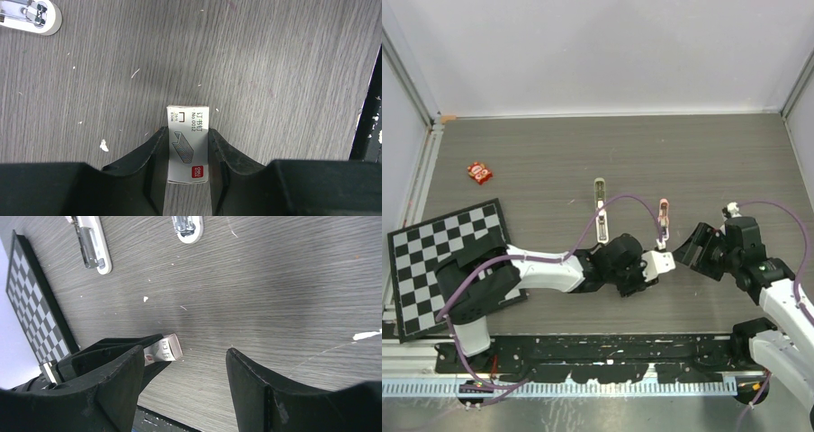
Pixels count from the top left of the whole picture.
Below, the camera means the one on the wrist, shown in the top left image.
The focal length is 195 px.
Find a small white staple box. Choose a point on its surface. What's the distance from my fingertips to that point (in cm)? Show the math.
Where the fingertips would meet: at (187, 132), depth ≈ 14.9 cm
Small white staple box: at (187, 144), depth ≈ 13.7 cm
Forward = object depth - fingertip depth = 13.7 - 14.9 = -1.2 cm
Right of the fingertips ≈ 0.0 cm
Down from the fingertips ≈ 0.7 cm
Straight-line distance = √(forward² + right² + down²) = √((-1.2)² + 0.0² + 0.7²) = 1.4 cm
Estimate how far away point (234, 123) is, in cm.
15.1
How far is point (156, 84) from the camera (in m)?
0.153
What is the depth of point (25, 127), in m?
0.161
